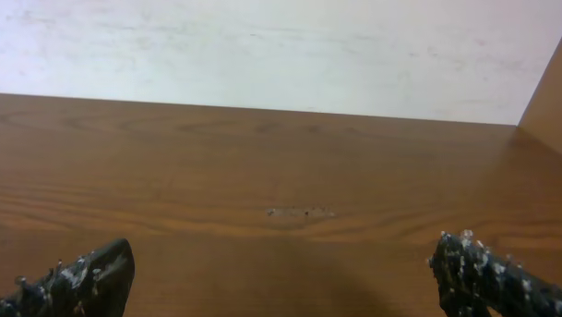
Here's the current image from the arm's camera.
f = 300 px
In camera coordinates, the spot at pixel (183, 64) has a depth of 56.3 cm.
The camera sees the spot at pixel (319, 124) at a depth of 57.8 cm.
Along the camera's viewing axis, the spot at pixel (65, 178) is 37.6 cm out.
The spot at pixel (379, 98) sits 61.3 cm from the camera.
